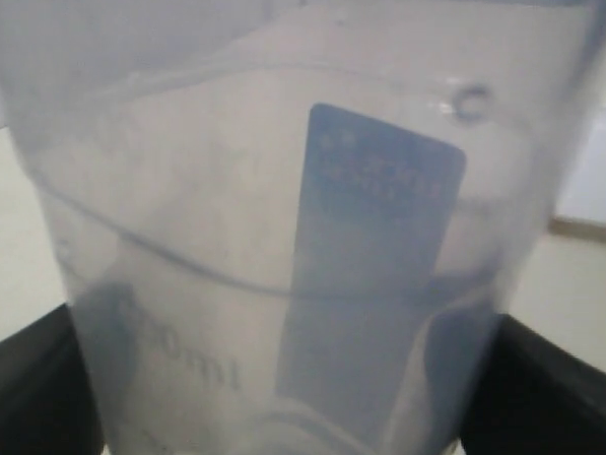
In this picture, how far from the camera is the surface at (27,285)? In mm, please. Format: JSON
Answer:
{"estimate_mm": 237}
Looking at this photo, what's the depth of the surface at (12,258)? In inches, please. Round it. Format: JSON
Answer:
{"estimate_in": 10}
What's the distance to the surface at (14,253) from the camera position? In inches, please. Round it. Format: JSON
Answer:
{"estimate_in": 10}
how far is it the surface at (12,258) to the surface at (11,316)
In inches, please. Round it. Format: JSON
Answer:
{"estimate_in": 2}
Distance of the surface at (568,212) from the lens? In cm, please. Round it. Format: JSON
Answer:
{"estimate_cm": 28}
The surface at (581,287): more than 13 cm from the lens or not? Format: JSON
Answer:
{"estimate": true}
